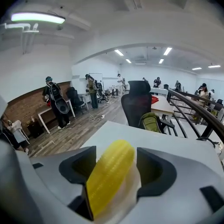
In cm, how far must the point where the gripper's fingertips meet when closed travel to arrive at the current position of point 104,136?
9.5

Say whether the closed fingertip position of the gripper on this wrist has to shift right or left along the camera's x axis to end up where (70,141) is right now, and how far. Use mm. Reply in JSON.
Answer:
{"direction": "left", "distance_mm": 993}

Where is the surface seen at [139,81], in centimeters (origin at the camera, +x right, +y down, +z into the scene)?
(30.1, -35.1, 68.5)

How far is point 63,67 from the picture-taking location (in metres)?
2.09

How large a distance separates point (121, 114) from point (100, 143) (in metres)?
2.21

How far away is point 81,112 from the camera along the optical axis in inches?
108.09

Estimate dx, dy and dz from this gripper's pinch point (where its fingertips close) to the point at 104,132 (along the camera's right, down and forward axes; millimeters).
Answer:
(-28, 10, 103)

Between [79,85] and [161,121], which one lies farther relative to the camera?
[79,85]

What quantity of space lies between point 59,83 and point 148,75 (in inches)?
238.52

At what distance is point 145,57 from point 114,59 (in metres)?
2.45

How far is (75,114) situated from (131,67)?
5765 mm

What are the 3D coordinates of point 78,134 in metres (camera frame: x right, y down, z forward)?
(-0.894, 0.580, 1.602)

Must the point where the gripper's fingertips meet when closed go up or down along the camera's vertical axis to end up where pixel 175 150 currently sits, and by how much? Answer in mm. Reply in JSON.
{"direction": "down", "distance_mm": 43}

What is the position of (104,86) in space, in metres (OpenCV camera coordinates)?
(-0.524, -1.775, 4.548)

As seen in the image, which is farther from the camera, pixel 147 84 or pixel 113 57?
pixel 113 57

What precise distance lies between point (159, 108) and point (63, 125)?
2.53 meters

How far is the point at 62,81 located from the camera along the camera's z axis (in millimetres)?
2234

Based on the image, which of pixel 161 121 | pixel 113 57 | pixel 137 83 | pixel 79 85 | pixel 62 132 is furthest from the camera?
pixel 113 57

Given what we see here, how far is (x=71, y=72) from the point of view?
8.031ft

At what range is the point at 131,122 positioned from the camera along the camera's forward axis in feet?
2.38

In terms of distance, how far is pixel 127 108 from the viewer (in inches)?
26.69

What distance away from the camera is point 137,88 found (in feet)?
2.20

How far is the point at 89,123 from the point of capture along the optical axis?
202.6 centimetres

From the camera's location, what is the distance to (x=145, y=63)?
14.480 feet

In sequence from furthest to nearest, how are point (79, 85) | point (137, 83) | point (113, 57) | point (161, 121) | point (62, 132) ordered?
point (113, 57) → point (79, 85) → point (62, 132) → point (161, 121) → point (137, 83)

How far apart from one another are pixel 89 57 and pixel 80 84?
55.99 inches

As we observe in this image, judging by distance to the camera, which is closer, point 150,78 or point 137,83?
point 137,83
